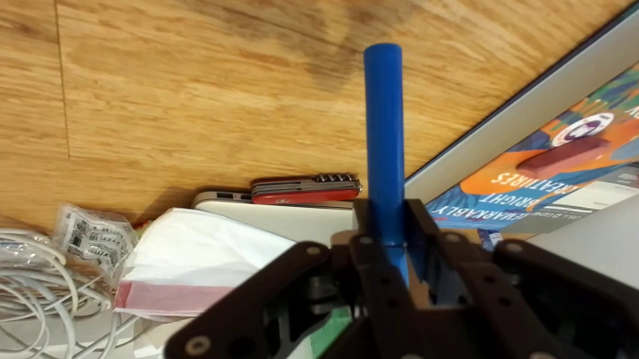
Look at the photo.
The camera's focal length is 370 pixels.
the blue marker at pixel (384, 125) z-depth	0.157 m
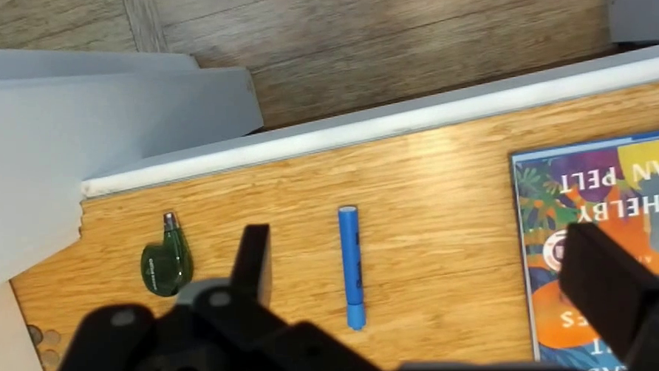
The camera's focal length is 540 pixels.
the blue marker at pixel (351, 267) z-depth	0.503 m
